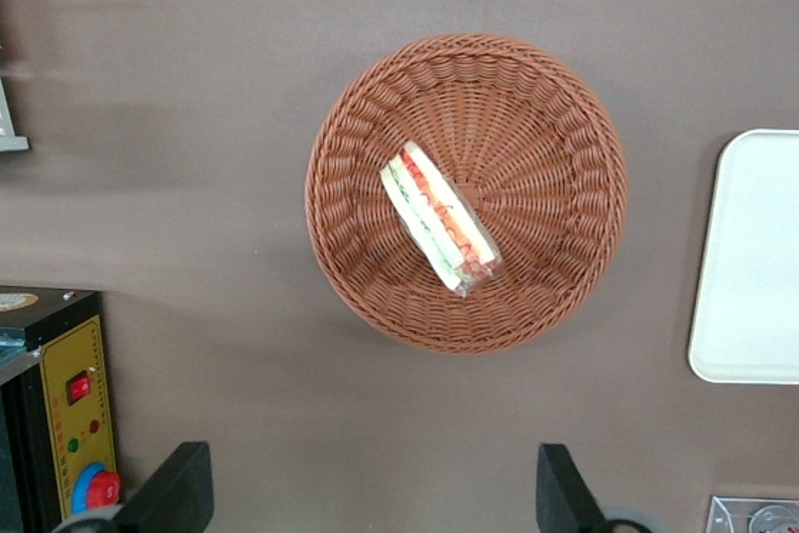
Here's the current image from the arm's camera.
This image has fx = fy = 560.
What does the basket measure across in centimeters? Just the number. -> 29.1
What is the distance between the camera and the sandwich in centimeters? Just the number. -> 47.2
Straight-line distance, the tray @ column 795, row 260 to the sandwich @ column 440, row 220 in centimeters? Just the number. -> 37.9
